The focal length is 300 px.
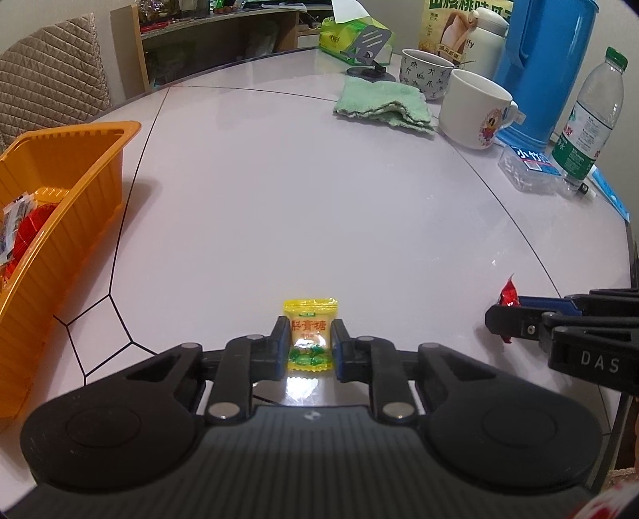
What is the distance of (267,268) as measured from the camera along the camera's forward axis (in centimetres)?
20.1

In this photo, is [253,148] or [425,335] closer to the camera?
[425,335]

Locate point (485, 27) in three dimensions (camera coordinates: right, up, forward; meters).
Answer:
(0.283, 0.368, 0.316)

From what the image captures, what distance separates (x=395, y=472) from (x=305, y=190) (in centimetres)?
23.0

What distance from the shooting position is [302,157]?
280 mm

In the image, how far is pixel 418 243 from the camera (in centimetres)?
22.4

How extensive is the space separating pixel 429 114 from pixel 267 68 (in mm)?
298

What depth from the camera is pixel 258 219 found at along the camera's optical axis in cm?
22.7

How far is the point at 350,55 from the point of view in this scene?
1.361ft

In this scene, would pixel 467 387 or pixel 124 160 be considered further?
pixel 124 160

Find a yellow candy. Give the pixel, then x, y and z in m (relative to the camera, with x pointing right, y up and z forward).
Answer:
[309,336], at (-0.001, -0.043, 0.150)

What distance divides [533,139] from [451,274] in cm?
31.1

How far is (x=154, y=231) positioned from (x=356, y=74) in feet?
1.400

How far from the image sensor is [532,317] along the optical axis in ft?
0.426

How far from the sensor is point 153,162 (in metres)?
0.267

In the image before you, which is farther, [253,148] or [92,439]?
[253,148]

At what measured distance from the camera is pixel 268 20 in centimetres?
89.1

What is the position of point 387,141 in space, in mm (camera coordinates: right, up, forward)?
(84, 124, 311)
